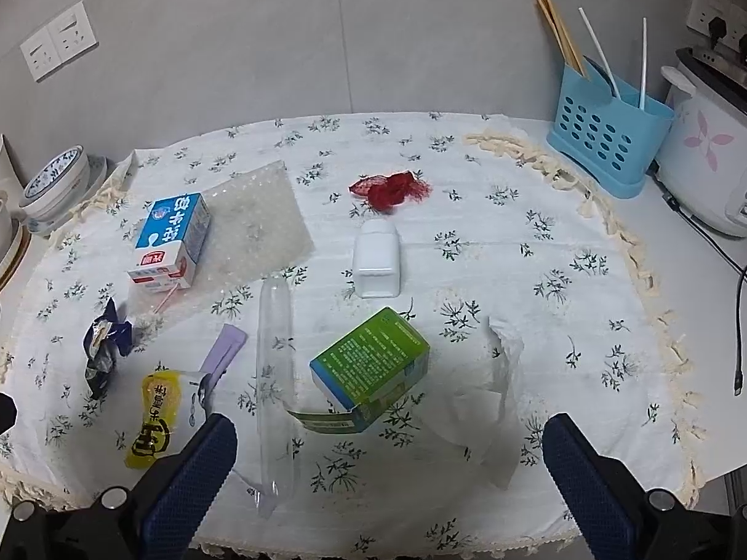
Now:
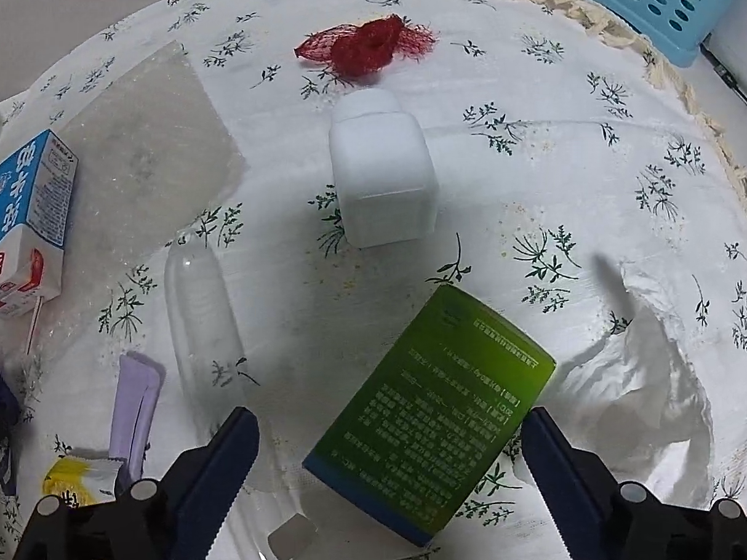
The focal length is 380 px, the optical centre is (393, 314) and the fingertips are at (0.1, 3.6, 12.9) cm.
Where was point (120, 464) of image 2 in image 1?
[204, 375]
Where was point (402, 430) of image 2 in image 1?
[354, 356]
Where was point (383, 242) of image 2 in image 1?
[372, 296]
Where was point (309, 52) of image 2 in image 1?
[357, 189]
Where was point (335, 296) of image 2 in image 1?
[344, 317]
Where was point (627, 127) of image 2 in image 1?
[543, 246]
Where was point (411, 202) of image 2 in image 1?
[388, 278]
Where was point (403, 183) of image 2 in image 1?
[384, 268]
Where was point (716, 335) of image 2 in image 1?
[584, 375]
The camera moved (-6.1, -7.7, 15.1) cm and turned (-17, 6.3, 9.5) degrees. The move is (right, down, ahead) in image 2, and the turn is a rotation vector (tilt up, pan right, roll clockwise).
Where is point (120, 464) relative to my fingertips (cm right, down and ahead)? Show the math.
In image 1: (204, 375)
Lens distortion: too large to triangulate
Depth by eye ≈ 13.7 cm
Right of the camera ≈ -13.1 cm
Down from the camera ≈ 7.2 cm
From the fingertips = (right, down, depth) - fingertips = (-13.1, 7.2, 13.7) - (0.1, 3.6, 12.9) = (-13.2, 3.6, 0.8) cm
If I closed now, would that point be between the fingertips? no
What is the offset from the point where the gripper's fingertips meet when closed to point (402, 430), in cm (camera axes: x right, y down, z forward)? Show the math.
In image 1: (354, 356)
Lens distortion: small
With the camera's turn undone = (354, 356) rotated by (17, -6.3, -9.5) degrees = (309, 252)
Shift in y = 252 - 430 = -178 px
Pixels from centre = 252 - 314 = -62 px
Depth = (focal length * move down - pixels from centre * move ahead) / shift = (380 * (-7.7) - (-62) * 15.1) / (-178) = (-2926 - (-936.2)) / (-178) = -1989.8 / (-178) = 11.2 cm
Right of the camera = (x - centre x) * depth / focal length = (402 - 393) * 11.2 / 380 = 0.3 cm
Down from the camera = (y - centre y) * depth / focal length = (430 - 314) * 11.2 / 380 = 3.4 cm
From the fingertips = (right, down, depth) - fingertips = (0.3, 3.4, 11.2) - (0.1, 3.6, 12.9) = (0.2, -0.2, -1.7) cm
If I closed now, would that point be between the fingertips? yes
